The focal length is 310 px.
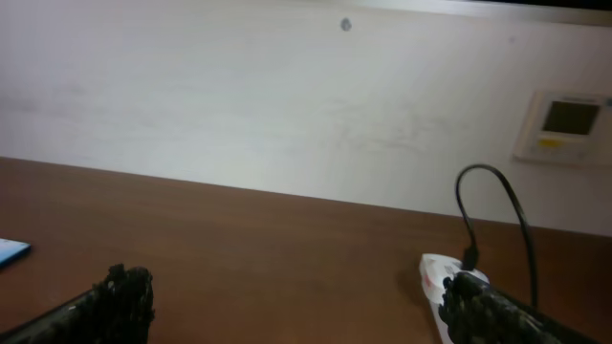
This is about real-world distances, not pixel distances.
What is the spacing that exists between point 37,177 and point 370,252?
673 mm

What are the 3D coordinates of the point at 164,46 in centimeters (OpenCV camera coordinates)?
(-26.1, -23.5, 58.1)

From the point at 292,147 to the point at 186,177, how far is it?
242 millimetres

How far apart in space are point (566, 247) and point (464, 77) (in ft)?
1.178

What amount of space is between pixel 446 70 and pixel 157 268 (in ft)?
1.824

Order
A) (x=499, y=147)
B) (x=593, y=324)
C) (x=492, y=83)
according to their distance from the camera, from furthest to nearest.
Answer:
1. (x=499, y=147)
2. (x=492, y=83)
3. (x=593, y=324)

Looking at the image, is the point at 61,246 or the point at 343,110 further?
the point at 343,110

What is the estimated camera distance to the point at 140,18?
0.570 meters

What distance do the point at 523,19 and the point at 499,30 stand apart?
1.47 inches

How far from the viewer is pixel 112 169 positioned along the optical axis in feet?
2.251

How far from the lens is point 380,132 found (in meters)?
0.592

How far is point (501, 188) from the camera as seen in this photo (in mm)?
605

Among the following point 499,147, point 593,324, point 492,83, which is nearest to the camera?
point 593,324

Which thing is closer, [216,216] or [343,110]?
[216,216]

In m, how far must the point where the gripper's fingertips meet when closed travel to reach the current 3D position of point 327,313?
0.304

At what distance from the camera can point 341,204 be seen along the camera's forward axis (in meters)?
0.641

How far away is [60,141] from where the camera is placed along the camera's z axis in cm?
67.7

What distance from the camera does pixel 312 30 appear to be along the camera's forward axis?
1.783ft

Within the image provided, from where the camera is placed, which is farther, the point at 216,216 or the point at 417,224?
the point at 417,224

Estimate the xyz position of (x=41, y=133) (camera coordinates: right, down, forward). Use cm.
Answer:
(-57.5, -8.3, 67.5)

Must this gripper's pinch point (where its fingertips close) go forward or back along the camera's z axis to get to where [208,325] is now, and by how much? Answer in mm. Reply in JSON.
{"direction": "forward", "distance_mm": 242}

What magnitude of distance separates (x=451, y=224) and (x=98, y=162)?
0.759 m

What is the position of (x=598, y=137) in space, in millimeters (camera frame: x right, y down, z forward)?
(520, -60, 543)

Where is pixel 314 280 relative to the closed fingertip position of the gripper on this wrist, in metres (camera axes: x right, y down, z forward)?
(0.015, 0.113, 0.324)

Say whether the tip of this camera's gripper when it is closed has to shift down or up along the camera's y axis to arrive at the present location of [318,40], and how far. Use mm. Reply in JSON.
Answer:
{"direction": "up", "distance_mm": 266}

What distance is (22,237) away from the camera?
44.4 cm

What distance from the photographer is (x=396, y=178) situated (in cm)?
62.0
